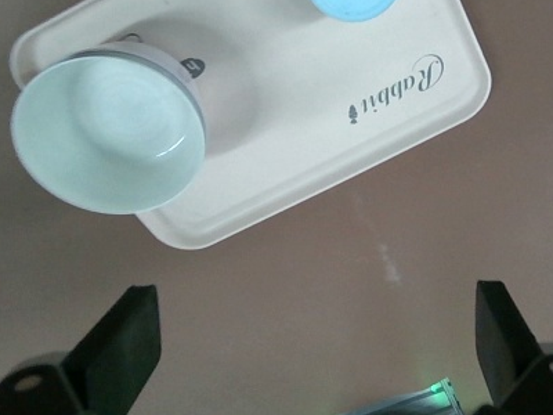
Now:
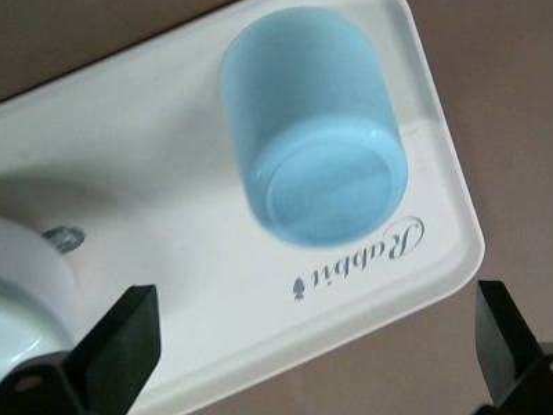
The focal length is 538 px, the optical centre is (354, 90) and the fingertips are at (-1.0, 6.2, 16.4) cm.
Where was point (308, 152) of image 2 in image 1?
out of view
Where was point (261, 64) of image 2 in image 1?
out of view
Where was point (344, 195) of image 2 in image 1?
out of view
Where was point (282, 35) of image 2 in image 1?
out of view
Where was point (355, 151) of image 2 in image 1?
out of view
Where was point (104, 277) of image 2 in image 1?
[218, 99]
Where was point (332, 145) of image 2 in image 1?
out of view
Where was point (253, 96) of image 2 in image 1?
out of view
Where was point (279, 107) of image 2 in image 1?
out of view
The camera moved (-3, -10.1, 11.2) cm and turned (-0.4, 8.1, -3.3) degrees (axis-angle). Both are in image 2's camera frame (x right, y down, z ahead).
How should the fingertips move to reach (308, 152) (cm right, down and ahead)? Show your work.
In image 1: out of view, so can't triangulate
Depth by eye ≈ 17.0 cm
Right of the camera = (x - centre x) × depth / focal length = (308 - 354) × 17.0 / 538 = -1.5 cm
Down from the camera = (y - centre y) × depth / focal length = (152 - 90) × 17.0 / 538 = 2.0 cm
From the fingertips = (right, down, depth) - fingertips = (-1.5, 2.0, 17.0) - (-1.0, 6.2, 16.4) = (-0.5, -4.2, 0.6) cm
Would the fingertips close on that exact spot? no
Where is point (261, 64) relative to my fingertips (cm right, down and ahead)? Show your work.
In image 1: out of view, so can't triangulate
Depth by eye ≈ 20.7 cm
Right of the camera = (x - centre x) × depth / focal length = (261 - 354) × 20.7 / 538 = -3.6 cm
Down from the camera = (y - centre y) × depth / focal length = (64 - 90) × 20.7 / 538 = -1.0 cm
From the fingertips = (right, down, depth) - fingertips = (-3.6, -1.0, 20.7) - (-1.0, 6.2, 16.4) = (-2.6, -7.2, 4.3) cm
Would the fingertips close on that exact spot? no
